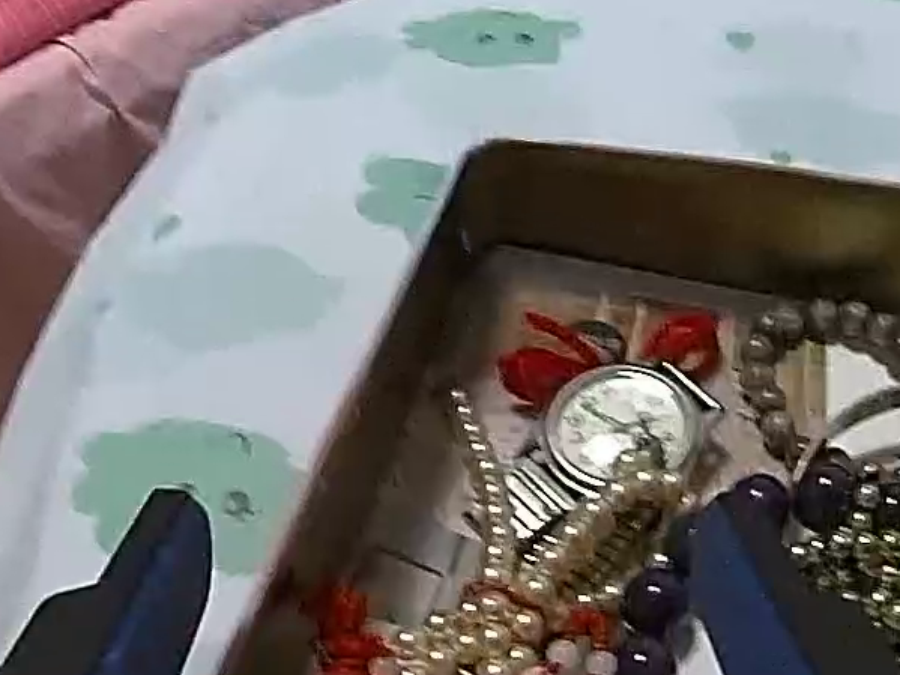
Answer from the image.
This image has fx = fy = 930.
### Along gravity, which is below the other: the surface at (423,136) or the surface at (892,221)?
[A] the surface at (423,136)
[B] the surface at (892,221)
A

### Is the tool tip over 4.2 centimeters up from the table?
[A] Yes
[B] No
A

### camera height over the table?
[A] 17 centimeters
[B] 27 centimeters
A

